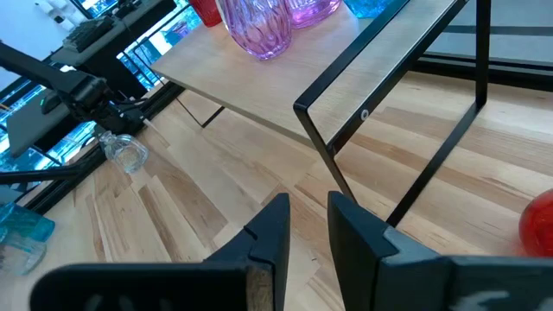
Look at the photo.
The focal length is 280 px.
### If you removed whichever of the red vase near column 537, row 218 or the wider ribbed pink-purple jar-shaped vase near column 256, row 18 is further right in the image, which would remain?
The wider ribbed pink-purple jar-shaped vase

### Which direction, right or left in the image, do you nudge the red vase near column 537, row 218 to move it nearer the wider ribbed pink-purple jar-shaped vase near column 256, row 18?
Left

